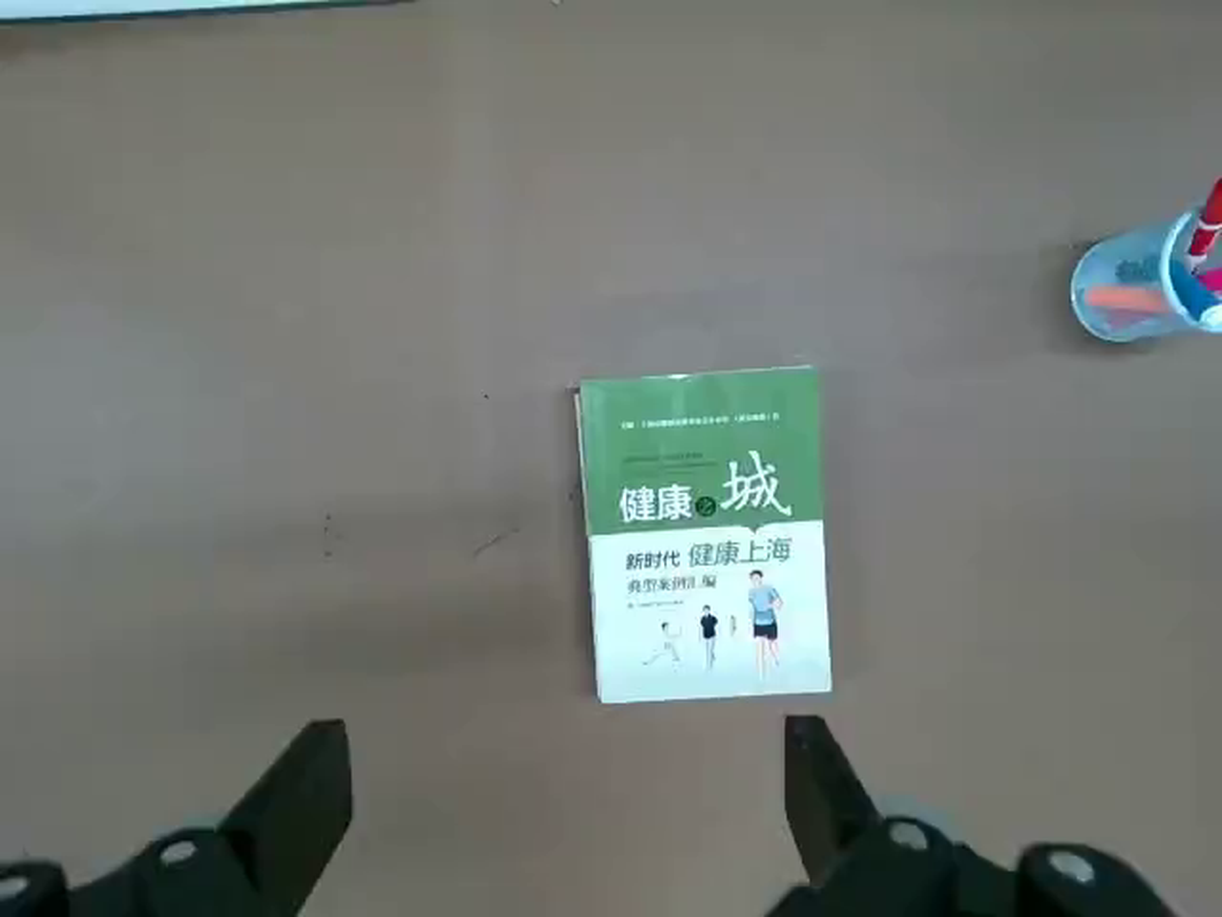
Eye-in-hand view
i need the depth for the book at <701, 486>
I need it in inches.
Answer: Estimated at 21.3 inches.
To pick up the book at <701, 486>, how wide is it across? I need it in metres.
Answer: 0.172 metres wide.
